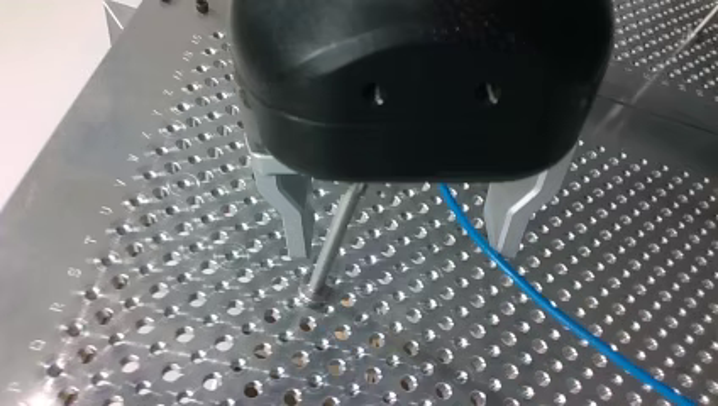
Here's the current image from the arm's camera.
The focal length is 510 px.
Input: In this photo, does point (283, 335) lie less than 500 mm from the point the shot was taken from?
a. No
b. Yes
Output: b
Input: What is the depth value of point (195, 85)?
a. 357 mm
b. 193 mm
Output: a
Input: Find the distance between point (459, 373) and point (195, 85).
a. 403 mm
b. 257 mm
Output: b
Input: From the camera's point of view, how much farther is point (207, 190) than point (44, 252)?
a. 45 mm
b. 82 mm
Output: a
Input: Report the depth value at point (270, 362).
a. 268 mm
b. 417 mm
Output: a
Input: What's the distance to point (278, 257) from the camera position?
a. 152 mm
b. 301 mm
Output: b
